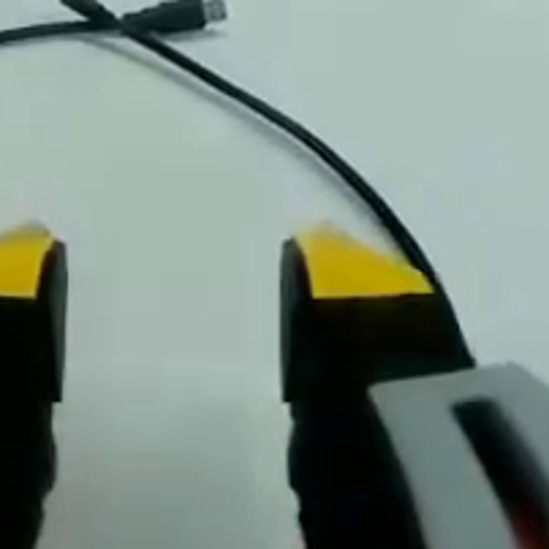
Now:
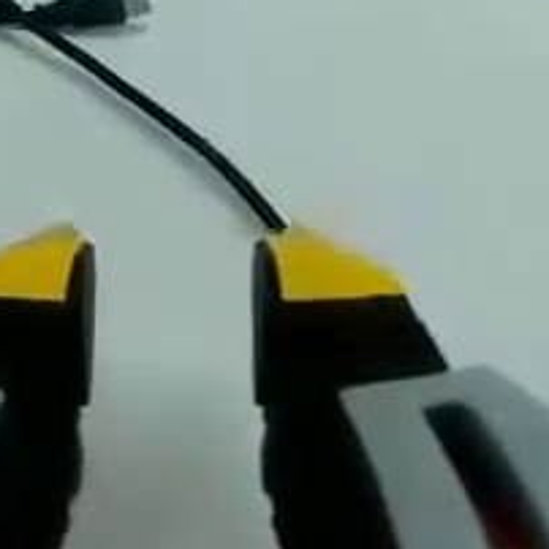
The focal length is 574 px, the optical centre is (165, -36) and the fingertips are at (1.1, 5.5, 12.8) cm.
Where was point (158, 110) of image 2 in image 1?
[255, 100]
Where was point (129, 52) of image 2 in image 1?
[214, 55]
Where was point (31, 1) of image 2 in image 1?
[120, 10]
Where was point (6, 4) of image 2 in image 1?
[100, 12]
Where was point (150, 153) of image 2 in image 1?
[248, 149]
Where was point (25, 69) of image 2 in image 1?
[119, 72]
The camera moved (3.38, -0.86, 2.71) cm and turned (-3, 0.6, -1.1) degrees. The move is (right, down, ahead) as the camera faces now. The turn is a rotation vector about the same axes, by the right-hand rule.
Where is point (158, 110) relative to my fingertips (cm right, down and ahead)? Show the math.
Same point in image 1: (255, 100)
Lens distortion: small
With the camera's turn undone = (255, 100) rotated by (3, -0.6, 1.1) degrees = (246, 70)
Parallax in x = 246 - 158 = 88 px
Pixels from centre = 246 - 165 = 81 px
Depth = (focal length × move right - pixels from centre × move ahead) / parallax = (574 × 3.38 - 81 × 2.71) / 88 = (1940.12 - 219.51) / 88 = 1720.61 / 88 = 19.6 cm
Right of the camera = (x - centre x) × depth / focal length = (158 - 165) × 19.6 / 574 = -0.2 cm
Down from the camera = (y - centre y) × depth / focal length = (110 - (-36)) × 19.6 / 574 = 5.0 cm
From the fingertips = (right, down, depth) - fingertips = (-0.2, 5.0, 19.6) - (1.1, 5.5, 12.8) = (-1.3, -0.5, 6.8) cm
Between the fingers? no
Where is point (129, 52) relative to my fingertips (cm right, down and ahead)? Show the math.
Same point in image 1: (214, 55)
Lens distortion: small
With the camera's turn undone = (214, 55) rotated by (3, -0.6, 1.1) degrees = (206, 25)
Parallax in x = 206 - 129 = 77 px
Pixels from centre = 206 - 165 = 41 px
Depth = (focal length × move right - pixels from centre × move ahead) / parallax = (574 × 3.38 - 41 × 2.71) / 77 = (1940.12 - 111.11) / 77 = 1829.01 / 77 = 23.8 cm
Right of the camera = (x - centre x) × depth / focal length = (129 - 165) × 23.8 / 574 = -1.5 cm
Down from the camera = (y - centre y) × depth / focal length = (52 - (-36)) × 23.8 / 574 = 3.6 cm
From the fingertips = (right, down, depth) - fingertips = (-1.5, 3.6, 23.8) - (1.1, 5.5, 12.8) = (-2.6, -1.9, 11.0) cm
Between the fingers? no
